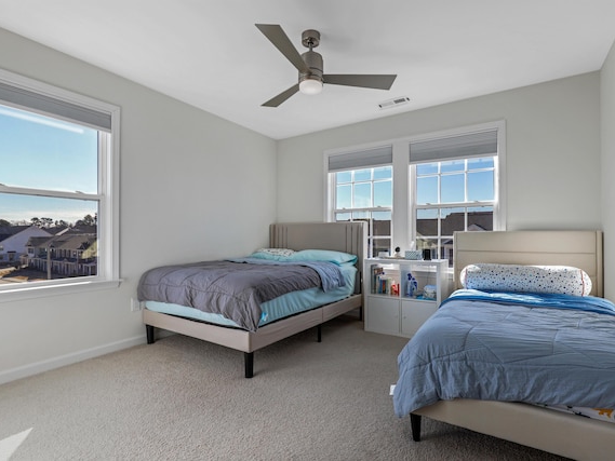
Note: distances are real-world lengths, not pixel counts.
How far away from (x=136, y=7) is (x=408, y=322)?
363cm

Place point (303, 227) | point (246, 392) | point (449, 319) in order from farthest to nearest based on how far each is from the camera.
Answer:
1. point (303, 227)
2. point (246, 392)
3. point (449, 319)

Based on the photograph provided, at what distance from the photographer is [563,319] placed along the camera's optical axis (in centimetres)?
203

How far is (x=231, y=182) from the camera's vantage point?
14.8 feet

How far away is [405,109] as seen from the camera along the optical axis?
4.08m

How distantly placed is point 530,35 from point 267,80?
7.18 feet

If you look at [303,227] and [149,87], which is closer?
[149,87]

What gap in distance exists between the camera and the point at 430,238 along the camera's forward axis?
4087 millimetres

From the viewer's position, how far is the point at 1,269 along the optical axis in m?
2.58

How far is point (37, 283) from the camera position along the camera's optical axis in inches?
108

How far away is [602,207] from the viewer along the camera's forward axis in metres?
3.07

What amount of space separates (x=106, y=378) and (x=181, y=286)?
33.9 inches

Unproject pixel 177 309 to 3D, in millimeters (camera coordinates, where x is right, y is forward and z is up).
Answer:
(-1174, 3039, -714)

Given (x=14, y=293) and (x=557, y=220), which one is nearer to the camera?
(x=14, y=293)

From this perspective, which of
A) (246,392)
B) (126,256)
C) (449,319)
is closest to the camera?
(449,319)

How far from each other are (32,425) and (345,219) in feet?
12.5

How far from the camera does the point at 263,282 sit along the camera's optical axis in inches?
106

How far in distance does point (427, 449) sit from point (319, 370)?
3.66ft

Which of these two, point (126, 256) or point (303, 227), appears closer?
point (126, 256)

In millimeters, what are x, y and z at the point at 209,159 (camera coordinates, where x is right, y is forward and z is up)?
(-1225, 4185, 887)

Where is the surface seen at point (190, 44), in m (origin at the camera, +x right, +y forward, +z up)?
(-0.93, 2.67, 1.47)

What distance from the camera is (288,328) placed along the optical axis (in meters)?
2.89

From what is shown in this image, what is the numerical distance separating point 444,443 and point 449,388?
40 cm
